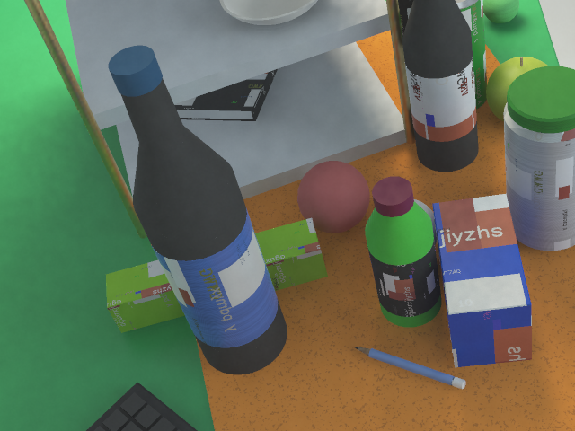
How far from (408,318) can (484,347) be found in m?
0.07

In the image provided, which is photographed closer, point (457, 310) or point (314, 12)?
point (457, 310)

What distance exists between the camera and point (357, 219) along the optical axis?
794 millimetres

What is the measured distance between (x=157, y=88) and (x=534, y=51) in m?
0.53

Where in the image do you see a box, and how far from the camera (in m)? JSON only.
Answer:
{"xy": [483, 281], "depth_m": 0.661}

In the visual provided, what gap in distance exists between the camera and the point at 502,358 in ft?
2.26

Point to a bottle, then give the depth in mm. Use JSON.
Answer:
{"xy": [402, 255], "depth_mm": 667}

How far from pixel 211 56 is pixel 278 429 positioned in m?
0.33

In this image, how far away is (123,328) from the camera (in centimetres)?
78.8

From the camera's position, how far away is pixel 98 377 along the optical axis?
2.514ft

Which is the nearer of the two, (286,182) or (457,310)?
(457,310)

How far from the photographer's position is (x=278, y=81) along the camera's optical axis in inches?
38.27

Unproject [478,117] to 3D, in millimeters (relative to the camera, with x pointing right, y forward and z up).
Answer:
(194, 892, 100)

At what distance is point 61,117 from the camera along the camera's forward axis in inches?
40.95

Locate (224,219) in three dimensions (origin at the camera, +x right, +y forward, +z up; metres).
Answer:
(-0.045, 0.617, -0.003)

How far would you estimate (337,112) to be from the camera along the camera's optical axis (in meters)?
0.92

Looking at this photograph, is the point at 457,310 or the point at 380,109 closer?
the point at 457,310

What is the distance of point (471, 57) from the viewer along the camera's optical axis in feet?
2.54

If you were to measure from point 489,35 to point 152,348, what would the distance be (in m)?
0.51
